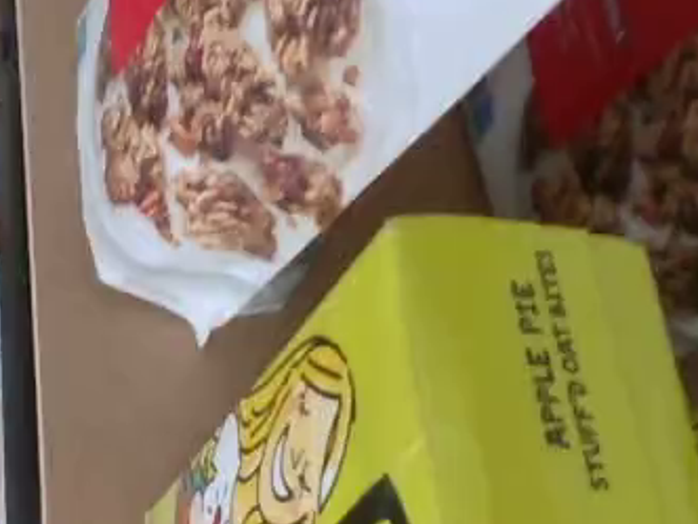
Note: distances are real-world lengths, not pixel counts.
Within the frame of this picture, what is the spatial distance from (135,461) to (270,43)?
12.1cm

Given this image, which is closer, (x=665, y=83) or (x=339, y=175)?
(x=339, y=175)

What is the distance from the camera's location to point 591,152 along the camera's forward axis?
1.208 ft

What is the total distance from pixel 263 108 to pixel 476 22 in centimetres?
6.4

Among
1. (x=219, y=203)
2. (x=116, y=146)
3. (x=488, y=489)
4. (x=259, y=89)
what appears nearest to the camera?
(x=488, y=489)

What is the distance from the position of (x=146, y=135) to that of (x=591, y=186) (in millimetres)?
130

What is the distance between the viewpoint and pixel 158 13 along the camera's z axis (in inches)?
12.45

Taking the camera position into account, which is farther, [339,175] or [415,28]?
[339,175]

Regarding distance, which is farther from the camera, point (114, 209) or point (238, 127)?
point (114, 209)

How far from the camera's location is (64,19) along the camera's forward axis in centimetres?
40.0

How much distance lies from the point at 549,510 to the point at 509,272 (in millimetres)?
40

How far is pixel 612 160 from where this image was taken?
1.186ft

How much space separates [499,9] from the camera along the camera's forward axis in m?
0.234

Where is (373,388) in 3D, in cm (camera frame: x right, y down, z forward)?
(0.4, 2.0, 20.2)

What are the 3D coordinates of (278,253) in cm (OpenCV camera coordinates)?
(-1.7, -0.2, 31.3)

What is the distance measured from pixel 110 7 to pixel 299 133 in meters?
0.096

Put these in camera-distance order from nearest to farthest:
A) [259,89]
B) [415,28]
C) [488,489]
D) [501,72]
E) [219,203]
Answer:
1. [488,489]
2. [415,28]
3. [259,89]
4. [219,203]
5. [501,72]

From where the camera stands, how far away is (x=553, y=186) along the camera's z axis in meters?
0.381

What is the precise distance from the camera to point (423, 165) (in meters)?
0.420

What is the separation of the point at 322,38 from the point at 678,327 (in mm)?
151

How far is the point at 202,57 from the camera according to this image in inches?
11.71

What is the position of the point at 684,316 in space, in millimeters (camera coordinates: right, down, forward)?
(93, 15, 361)

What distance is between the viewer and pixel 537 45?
15.67 inches
